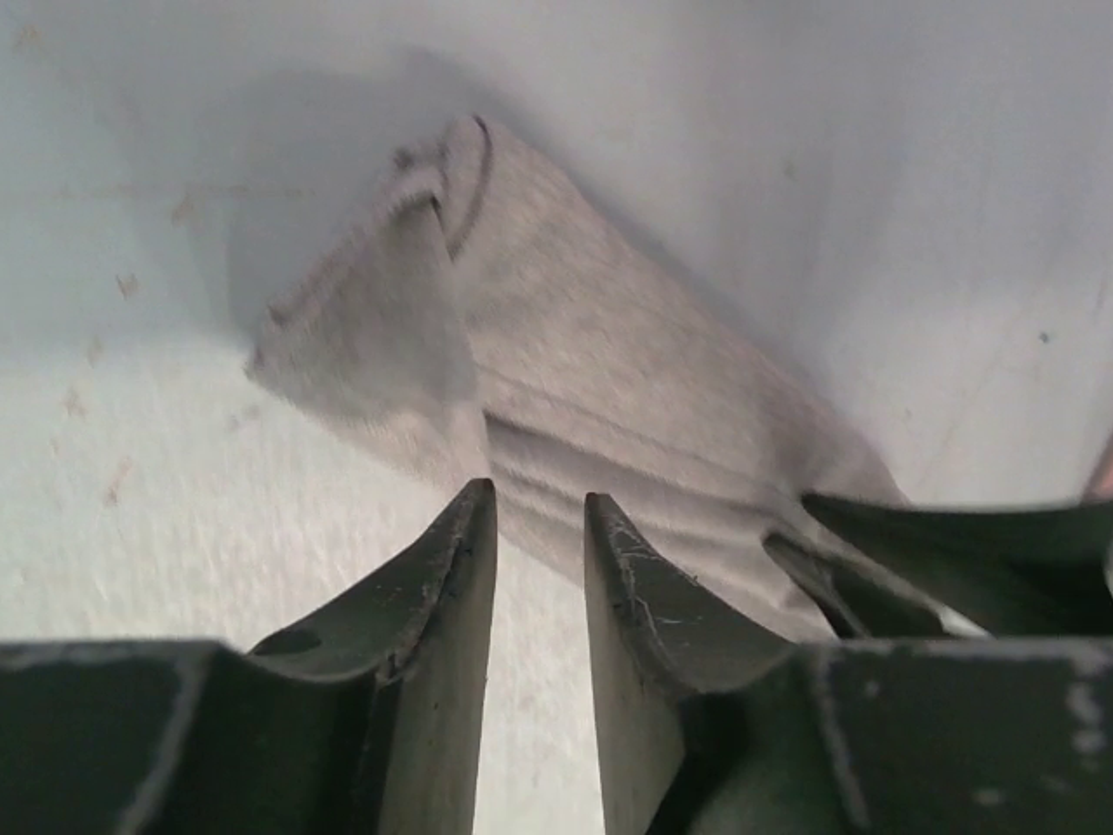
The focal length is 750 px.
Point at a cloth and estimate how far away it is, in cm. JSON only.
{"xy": [486, 338], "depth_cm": 19.2}
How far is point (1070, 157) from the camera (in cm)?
32.1
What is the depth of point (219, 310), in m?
0.17
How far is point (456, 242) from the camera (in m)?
0.18
